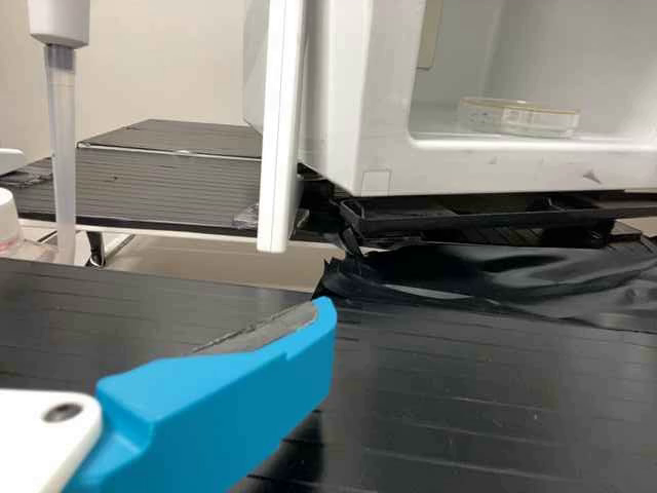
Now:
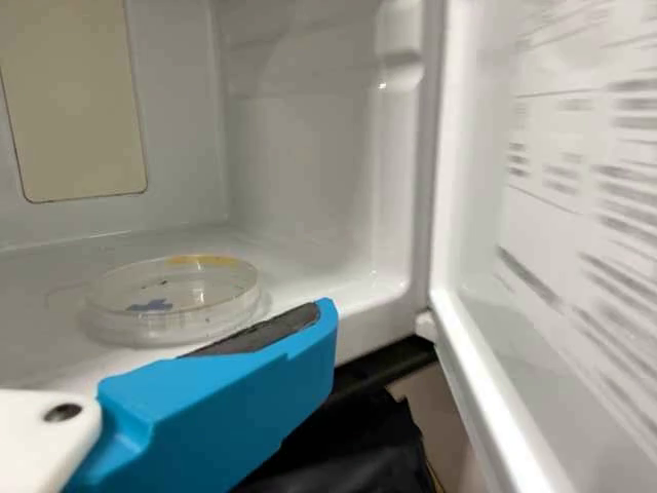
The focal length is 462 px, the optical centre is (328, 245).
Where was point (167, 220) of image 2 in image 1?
[439, 92]
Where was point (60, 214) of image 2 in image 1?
hidden
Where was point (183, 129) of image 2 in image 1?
[471, 19]
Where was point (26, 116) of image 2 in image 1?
out of view
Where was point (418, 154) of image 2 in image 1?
out of view
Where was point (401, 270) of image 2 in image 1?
out of view
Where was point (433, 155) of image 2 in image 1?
out of view
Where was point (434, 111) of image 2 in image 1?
out of view
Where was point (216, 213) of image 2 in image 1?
[473, 93]
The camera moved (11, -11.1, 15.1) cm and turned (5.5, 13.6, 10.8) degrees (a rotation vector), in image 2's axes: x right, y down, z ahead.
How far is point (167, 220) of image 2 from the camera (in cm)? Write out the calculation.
In image 1: (439, 92)
Lens distortion: small
Without the rotation = (439, 92) rotated by (-5.5, -13.6, -10.8) degrees = (301, 135)
Parallax in x = 301 - 167 = 134 px
Pixels from centre = 301 - 328 = -27 px
Depth = (focal length * move right - pixels from centre * move ahead) / parallax = (462 * 11 - (-27) * 15.1) / 134 = (5082 - (-407.7)) / 134 = 5489.7 / 134 = 41.0 cm
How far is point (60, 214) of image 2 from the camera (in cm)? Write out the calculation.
In image 1: hidden, so can't triangulate
Depth by eye ≈ 36.7 cm
